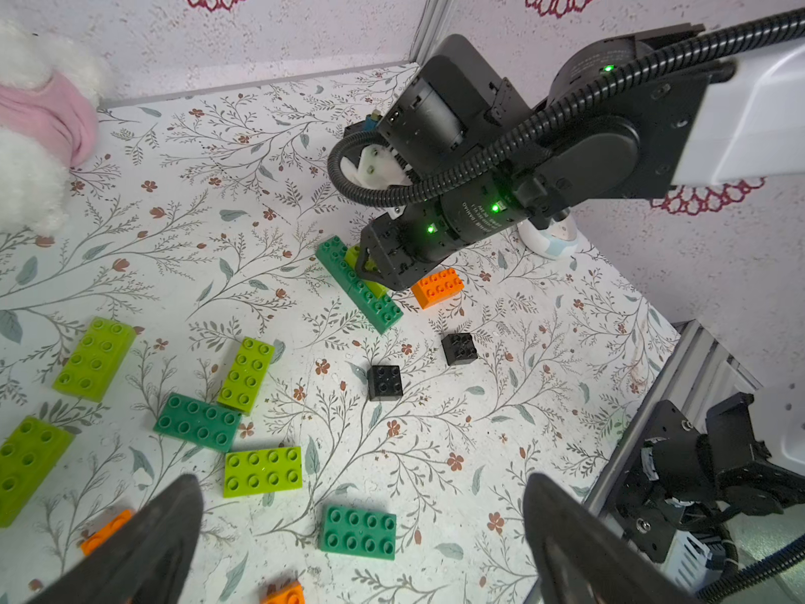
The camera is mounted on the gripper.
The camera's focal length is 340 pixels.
* **TCP correction for the base green brick seen at (0, 489):** Left by 25.9 cm, down by 13.2 cm
* **lateral correction for the lime green brick seen at (87, 374):** Left
* **axial distance tip to the lime green brick seen at (87, 374):** 16.7 cm
